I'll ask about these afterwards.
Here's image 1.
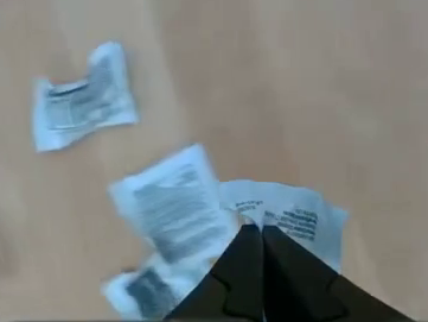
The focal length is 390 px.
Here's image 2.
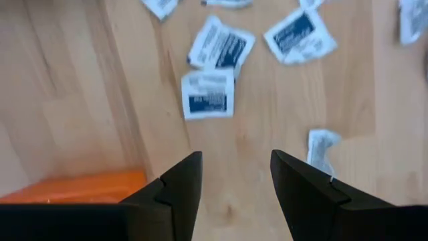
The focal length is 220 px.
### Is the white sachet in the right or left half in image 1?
left

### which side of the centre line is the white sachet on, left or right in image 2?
right

